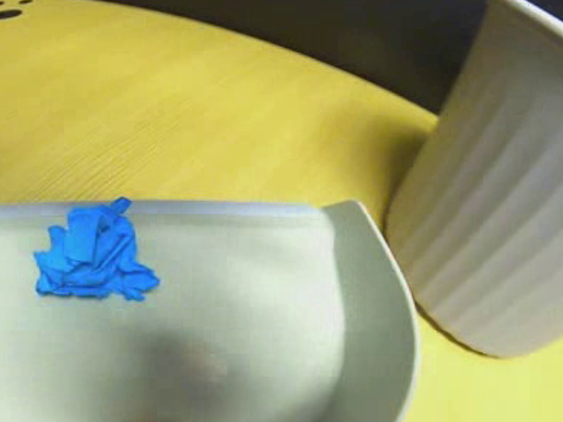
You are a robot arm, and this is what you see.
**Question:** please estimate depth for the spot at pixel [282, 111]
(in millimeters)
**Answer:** About 428 millimeters.

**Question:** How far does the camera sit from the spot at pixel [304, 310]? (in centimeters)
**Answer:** 17.7 centimeters, roughly.

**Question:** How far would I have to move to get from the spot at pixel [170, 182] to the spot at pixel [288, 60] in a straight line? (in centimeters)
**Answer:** roughly 28.5 centimeters

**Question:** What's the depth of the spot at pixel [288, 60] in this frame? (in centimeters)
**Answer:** The spot at pixel [288, 60] sits about 52.3 centimeters away.

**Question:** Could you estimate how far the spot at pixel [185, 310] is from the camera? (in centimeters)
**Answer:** 16.5 centimeters or so.

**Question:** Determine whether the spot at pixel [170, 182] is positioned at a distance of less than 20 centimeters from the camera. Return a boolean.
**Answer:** False

